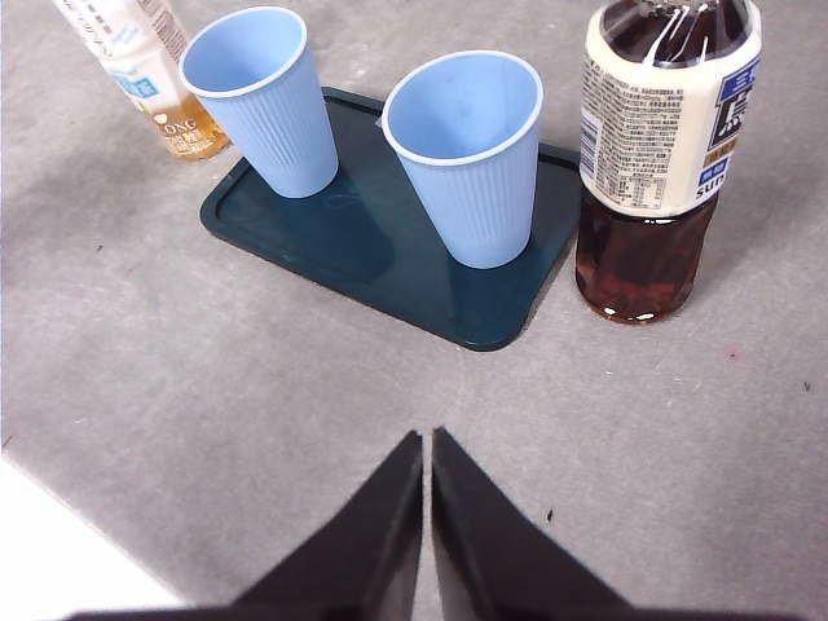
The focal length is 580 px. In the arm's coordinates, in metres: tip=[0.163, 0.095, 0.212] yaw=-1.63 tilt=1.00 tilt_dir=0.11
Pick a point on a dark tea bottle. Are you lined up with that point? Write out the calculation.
Dark tea bottle: at (660, 155)
Where the gripper would land, going straight down: (521, 597)
Error right in the image ~ 0.078 m
Error up in the image ~ 0.134 m
Image right, in the arm's axes = (cos(yaw), sin(yaw)) = (cos(-1.63), sin(-1.63)) = (-0.059, -0.998)
Image up, in the arm's axes = (-sin(yaw), cos(yaw)) = (0.998, -0.059)
Move = error right * image right + error up * image up = 0.078 * (-0.059, -0.998) + 0.134 * (0.998, -0.059) = (0.129, -0.086) m
New position = tip + move = (0.163, 0.095) + (0.129, -0.086) = (0.292, 0.009) m
Distance to move = sqrt(0.129**2 + (-0.086)**2) = 0.155 m
Lined up (within 0.02 m)? 0.155 >= 0.02, so no
